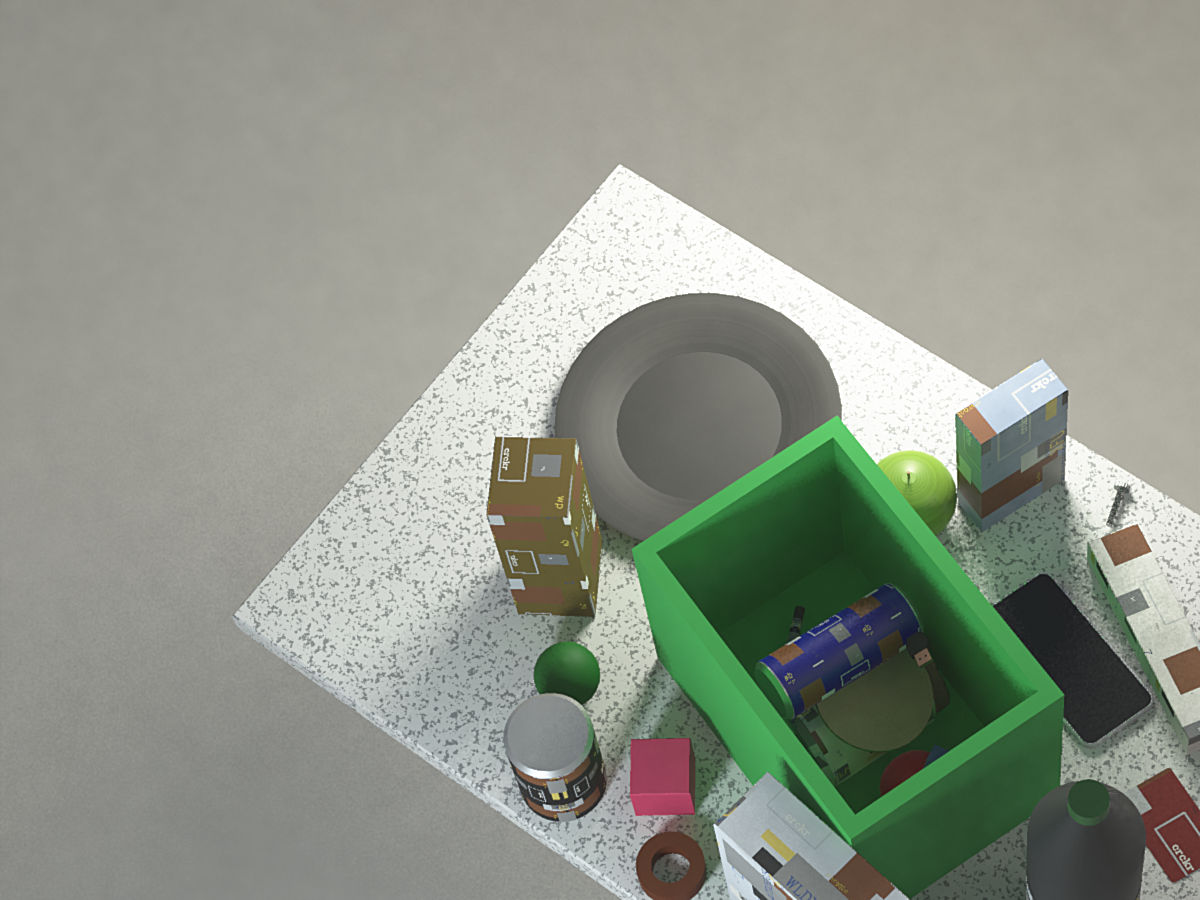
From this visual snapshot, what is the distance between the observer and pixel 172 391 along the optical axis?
3862 millimetres

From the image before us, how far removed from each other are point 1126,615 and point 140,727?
134.8 centimetres

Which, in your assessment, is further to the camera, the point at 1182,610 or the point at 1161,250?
the point at 1161,250

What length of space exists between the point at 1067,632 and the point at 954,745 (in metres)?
0.138

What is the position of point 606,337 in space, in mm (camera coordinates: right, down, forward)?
(6, -100, 2929)

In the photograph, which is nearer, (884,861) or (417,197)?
(884,861)

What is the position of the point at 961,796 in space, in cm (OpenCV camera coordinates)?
(28.1, 27.0, 255.3)

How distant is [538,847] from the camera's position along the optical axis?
11.665ft

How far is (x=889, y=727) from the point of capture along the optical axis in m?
2.646

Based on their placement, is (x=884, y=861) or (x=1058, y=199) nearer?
(x=884, y=861)

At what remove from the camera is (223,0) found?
4.108 meters

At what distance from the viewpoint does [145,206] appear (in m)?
3.983

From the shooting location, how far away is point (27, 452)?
12.619ft

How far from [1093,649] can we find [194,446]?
1.403 m

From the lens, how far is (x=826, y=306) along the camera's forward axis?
2.937 meters

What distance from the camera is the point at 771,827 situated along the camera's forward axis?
8.216ft

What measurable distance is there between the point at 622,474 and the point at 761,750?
0.365 metres
